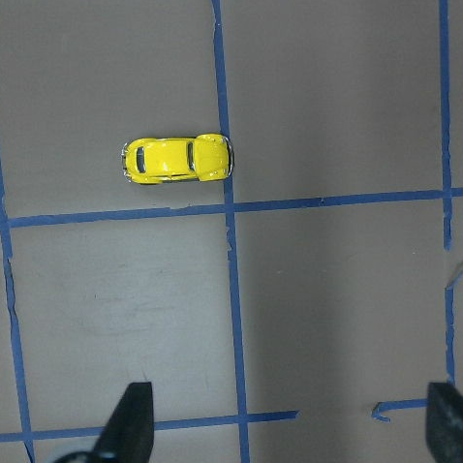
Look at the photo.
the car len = 4 inches.
